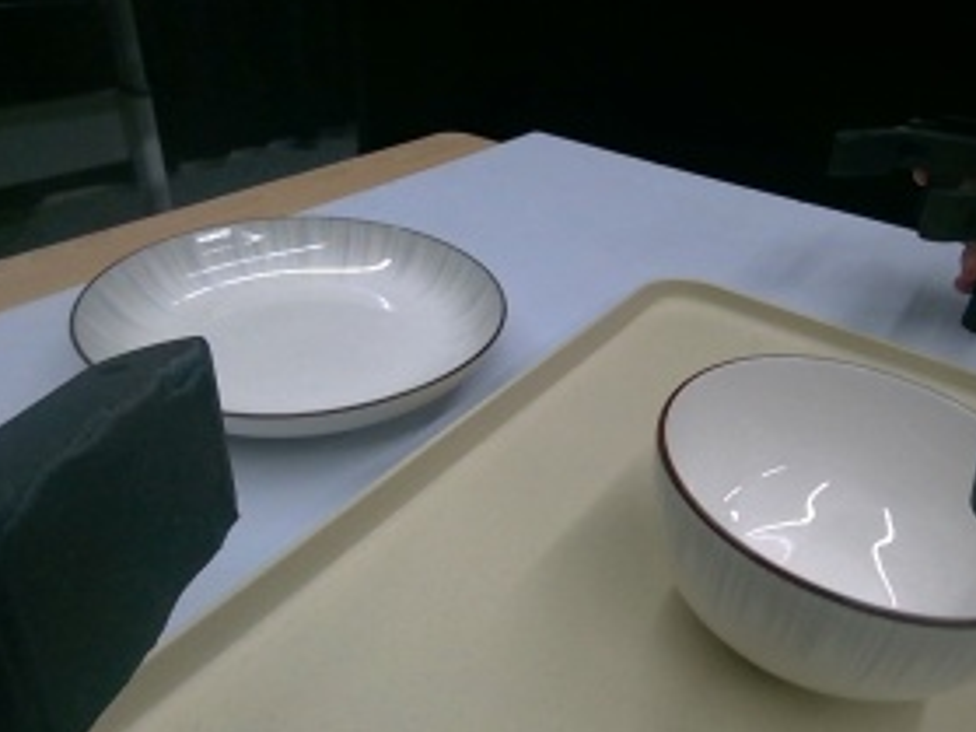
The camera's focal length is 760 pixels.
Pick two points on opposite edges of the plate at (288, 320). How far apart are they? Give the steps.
True span ≈ 17.5 cm
Edges: (71, 327), (501, 327)
Apparent span = 501 − 71 = 430 px
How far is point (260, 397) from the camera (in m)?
0.32
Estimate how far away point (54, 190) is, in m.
1.98
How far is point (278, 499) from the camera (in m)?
0.27
